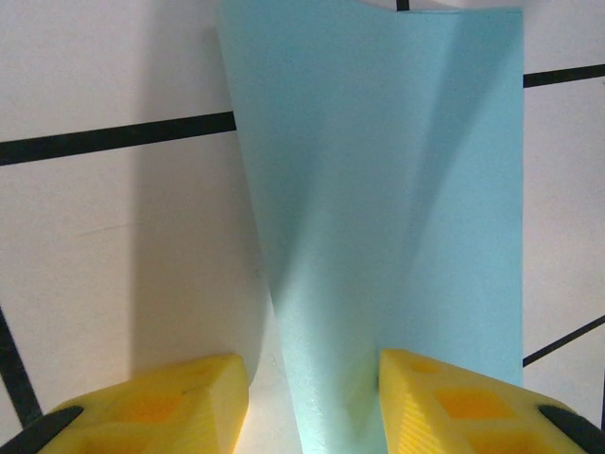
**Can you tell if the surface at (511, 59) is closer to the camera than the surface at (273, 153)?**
no

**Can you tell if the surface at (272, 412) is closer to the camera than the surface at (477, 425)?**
no

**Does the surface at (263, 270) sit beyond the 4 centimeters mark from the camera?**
yes

